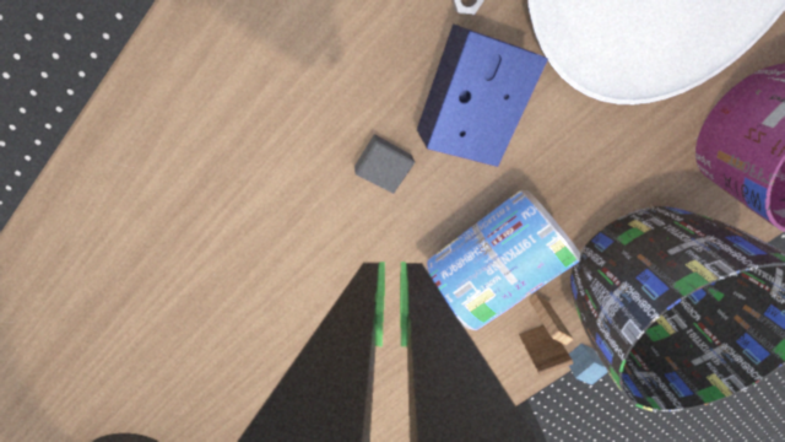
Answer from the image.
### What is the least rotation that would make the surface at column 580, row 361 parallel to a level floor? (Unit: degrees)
90

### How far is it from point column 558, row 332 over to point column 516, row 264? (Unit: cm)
12.1

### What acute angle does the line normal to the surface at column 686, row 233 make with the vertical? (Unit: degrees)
84

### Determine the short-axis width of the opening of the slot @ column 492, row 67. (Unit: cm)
0.9

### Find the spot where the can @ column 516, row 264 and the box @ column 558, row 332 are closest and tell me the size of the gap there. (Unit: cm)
6.4

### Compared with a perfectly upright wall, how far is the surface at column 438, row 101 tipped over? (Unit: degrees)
2

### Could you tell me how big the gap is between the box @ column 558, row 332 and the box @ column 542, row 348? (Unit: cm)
2.8

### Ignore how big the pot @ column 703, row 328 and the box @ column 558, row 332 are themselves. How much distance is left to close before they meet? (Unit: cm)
1.3

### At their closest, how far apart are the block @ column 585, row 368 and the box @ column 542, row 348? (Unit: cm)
5.8

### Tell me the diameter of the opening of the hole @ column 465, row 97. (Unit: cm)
0.9

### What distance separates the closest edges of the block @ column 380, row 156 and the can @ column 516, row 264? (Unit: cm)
6.9

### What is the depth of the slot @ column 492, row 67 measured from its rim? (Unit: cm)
0.3

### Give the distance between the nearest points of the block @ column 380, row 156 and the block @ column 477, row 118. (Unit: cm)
1.8

